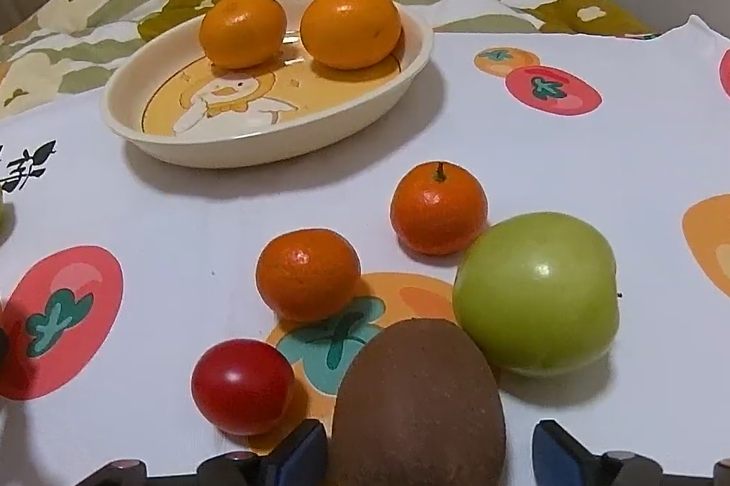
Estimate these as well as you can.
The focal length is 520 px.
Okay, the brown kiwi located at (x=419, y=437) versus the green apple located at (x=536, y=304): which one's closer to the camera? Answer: The brown kiwi
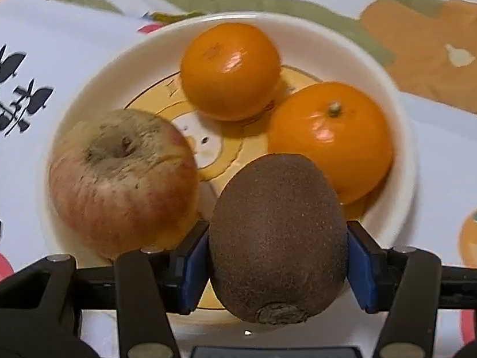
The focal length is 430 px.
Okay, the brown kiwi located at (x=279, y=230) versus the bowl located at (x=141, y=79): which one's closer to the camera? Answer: The brown kiwi
